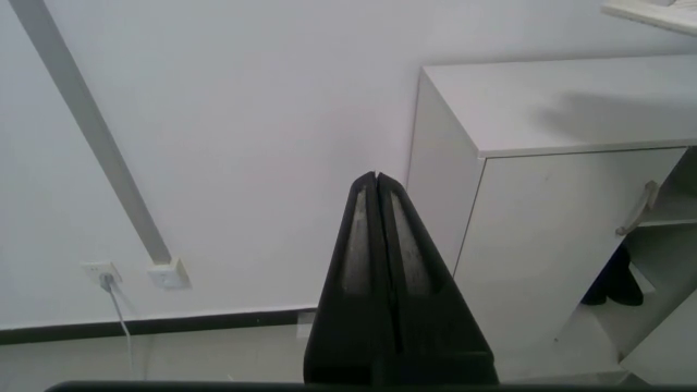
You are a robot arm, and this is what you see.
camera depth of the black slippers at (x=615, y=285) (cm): 73.3
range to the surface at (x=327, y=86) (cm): 60.6
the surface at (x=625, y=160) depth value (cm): 39.5
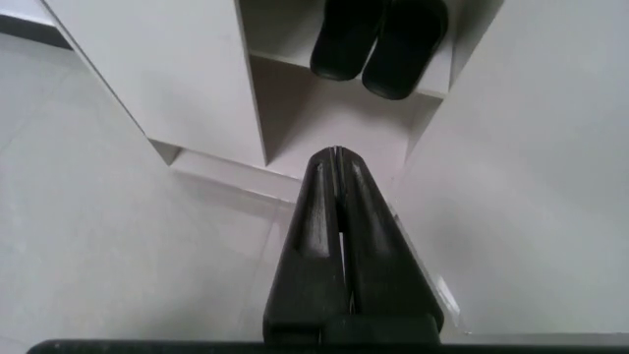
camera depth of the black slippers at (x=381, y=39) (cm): 46.3
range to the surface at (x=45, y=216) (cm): 78.2
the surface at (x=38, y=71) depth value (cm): 94.7
